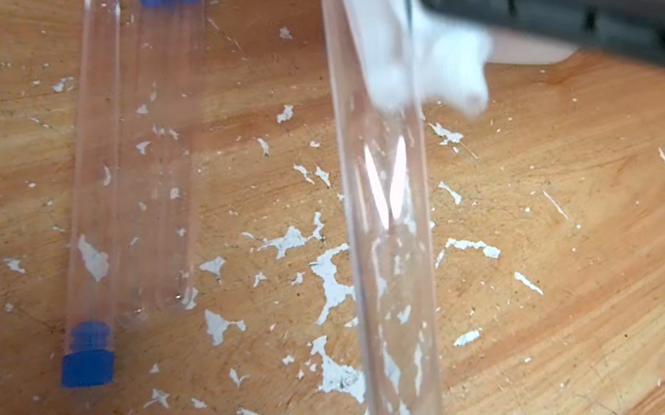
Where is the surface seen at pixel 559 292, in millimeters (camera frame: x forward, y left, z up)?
(257, -126, -44)

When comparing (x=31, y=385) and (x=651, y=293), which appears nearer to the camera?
(x=31, y=385)

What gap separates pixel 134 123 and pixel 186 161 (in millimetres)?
27

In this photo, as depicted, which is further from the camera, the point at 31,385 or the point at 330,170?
the point at 330,170

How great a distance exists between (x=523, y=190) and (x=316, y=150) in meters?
0.120

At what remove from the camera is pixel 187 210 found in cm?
23.1

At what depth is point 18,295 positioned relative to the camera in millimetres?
209

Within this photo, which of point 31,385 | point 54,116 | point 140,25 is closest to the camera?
point 31,385

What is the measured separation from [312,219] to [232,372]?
0.235 feet

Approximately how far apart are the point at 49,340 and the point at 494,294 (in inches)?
7.56

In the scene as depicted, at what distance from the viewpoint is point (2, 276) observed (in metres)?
0.210

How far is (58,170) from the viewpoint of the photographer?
8.93 inches

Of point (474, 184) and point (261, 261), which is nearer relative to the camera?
point (261, 261)

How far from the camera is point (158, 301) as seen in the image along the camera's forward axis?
0.705 feet

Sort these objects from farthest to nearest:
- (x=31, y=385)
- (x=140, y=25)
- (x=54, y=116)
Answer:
1. (x=140, y=25)
2. (x=54, y=116)
3. (x=31, y=385)

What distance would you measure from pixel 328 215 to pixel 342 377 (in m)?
0.071

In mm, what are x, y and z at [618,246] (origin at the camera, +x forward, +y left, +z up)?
(275, -174, -22)

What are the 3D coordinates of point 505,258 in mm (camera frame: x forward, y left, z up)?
(256, -94, -26)

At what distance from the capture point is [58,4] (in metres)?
0.250

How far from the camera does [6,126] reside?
0.228m

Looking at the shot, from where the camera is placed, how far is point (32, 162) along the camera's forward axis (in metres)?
0.226

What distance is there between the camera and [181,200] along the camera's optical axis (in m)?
0.232

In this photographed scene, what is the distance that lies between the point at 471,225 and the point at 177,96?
0.156 metres
